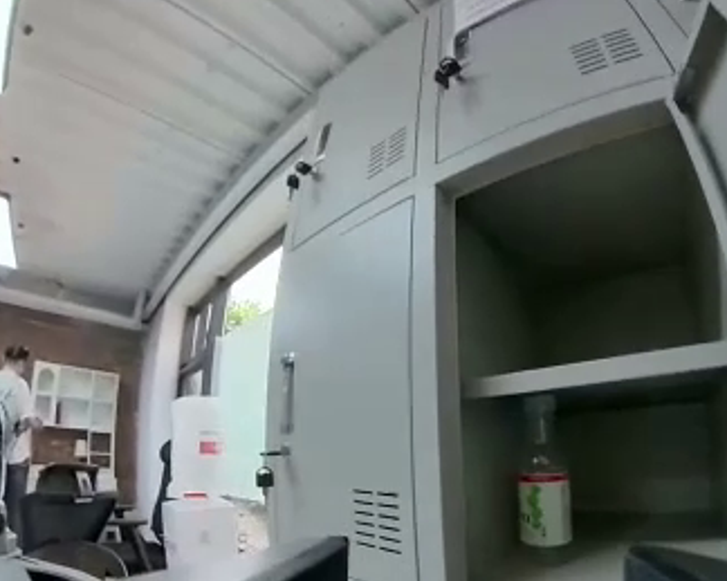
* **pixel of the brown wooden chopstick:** no brown wooden chopstick visible
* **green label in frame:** yes
